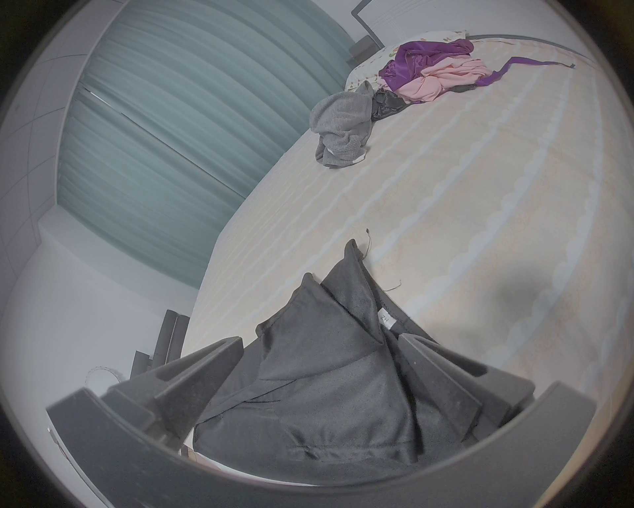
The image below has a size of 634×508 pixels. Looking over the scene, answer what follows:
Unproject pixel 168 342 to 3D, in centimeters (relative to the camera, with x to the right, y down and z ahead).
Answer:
(-175.6, 104.5, 148.5)

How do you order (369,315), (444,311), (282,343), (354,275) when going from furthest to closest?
(282,343)
(354,275)
(369,315)
(444,311)

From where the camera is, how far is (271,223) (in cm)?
49.4

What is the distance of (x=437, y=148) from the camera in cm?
19.2

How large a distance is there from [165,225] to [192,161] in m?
0.825

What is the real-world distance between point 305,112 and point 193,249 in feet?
6.190

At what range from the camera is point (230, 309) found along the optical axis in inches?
16.71

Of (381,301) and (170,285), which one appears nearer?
(381,301)

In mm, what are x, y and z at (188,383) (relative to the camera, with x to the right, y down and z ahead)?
(-48, 48, 45)

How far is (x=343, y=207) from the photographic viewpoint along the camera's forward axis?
0.283m

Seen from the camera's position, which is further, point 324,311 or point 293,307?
point 293,307

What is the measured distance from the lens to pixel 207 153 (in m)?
1.199

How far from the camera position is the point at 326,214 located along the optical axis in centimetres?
30.8

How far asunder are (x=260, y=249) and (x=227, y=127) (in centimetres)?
134.3

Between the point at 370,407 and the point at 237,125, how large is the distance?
1.700m

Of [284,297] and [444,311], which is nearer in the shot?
[444,311]

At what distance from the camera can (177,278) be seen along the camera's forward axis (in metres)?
2.032

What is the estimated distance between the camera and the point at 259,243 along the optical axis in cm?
48.9

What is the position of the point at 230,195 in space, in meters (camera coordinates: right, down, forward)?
(-0.832, -0.565, 1.509)

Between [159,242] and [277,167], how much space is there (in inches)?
70.87

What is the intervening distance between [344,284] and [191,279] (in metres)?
2.654

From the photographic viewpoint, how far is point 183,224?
157.0cm

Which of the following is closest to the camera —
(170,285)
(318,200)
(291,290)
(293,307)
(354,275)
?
(354,275)
